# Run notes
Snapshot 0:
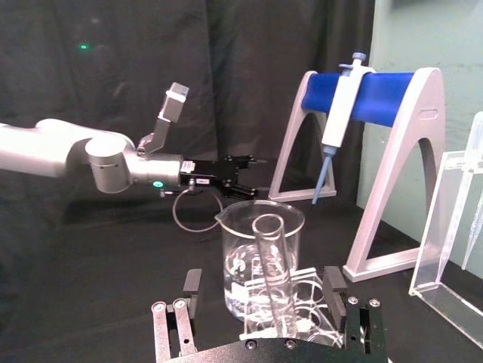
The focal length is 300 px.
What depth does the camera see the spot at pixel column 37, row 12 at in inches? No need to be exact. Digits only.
29
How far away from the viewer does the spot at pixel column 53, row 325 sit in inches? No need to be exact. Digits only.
14
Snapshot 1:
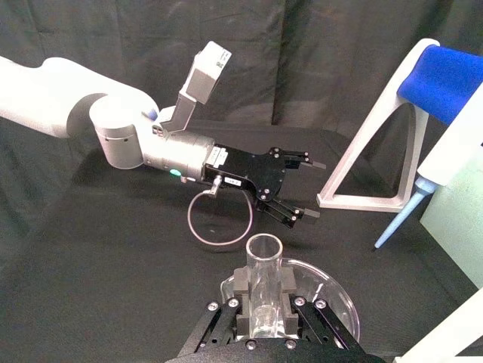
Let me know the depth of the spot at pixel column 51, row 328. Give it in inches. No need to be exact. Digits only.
12
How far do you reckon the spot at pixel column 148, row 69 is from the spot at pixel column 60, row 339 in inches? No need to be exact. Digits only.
25
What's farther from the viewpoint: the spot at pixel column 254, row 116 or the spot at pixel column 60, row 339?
spot at pixel column 254, row 116
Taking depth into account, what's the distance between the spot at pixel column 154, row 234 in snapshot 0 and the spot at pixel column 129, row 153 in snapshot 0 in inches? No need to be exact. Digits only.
6
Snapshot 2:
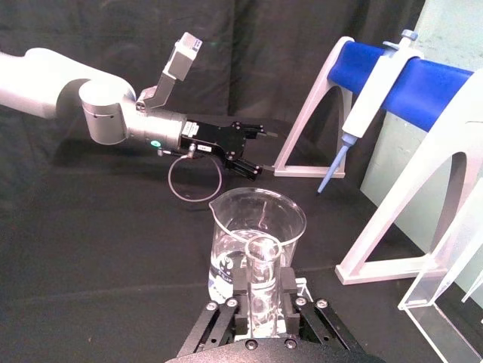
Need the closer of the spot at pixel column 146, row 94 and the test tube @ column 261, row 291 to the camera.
test tube @ column 261, row 291
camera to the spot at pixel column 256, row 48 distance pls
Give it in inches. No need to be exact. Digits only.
33
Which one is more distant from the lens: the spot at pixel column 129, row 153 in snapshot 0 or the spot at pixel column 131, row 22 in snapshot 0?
spot at pixel column 131, row 22 in snapshot 0
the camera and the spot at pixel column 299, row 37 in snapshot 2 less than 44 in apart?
Yep.
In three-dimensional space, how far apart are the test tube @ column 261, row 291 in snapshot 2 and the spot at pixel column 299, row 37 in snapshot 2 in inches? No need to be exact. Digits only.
33
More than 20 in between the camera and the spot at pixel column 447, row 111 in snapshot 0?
Yep.
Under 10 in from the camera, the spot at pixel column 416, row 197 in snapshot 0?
Nope.
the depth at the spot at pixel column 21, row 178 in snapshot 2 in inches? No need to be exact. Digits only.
37
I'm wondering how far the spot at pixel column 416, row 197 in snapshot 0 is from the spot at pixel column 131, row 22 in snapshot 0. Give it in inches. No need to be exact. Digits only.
36
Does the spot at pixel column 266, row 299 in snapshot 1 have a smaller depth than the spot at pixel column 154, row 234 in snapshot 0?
Yep.
